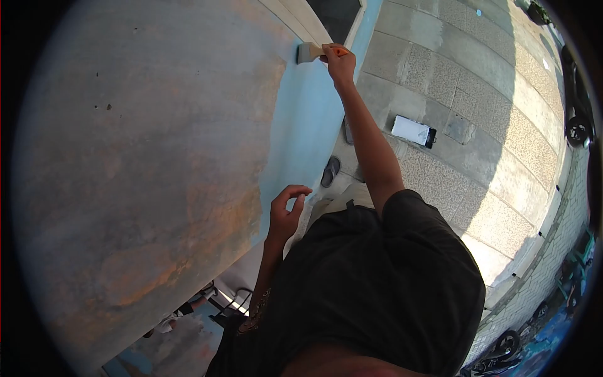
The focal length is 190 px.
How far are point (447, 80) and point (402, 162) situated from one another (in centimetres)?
76.0

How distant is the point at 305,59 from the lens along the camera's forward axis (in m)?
0.470

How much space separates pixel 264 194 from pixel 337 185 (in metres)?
0.886

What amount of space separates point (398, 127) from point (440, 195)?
61.9 cm

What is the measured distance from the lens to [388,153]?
0.393 meters

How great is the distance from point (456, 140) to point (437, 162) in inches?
9.49

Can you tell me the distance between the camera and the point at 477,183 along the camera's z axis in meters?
1.076

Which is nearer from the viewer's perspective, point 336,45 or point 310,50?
point 336,45

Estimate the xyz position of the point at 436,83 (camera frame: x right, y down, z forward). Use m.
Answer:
(0.950, -0.762, 1.028)

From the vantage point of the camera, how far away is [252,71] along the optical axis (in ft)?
1.235

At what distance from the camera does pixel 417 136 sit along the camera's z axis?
3.828 ft

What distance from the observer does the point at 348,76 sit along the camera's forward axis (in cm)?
39.4

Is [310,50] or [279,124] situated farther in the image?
[279,124]

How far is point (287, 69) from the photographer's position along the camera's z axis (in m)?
0.488

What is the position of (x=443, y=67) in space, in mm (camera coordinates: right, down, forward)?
(1030, -894, 968)

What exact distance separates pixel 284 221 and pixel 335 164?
3.608 feet

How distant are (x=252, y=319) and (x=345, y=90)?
0.489 m

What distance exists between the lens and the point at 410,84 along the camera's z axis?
3.629 ft

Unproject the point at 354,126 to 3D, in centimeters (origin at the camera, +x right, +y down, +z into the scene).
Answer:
(11.2, -14.1, 42.6)

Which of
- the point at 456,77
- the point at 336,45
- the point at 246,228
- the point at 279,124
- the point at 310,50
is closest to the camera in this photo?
the point at 336,45

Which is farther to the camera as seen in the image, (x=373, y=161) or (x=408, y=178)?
(x=408, y=178)

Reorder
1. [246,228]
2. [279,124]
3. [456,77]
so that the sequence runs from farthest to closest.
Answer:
[456,77], [246,228], [279,124]

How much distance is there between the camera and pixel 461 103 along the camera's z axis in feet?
3.228
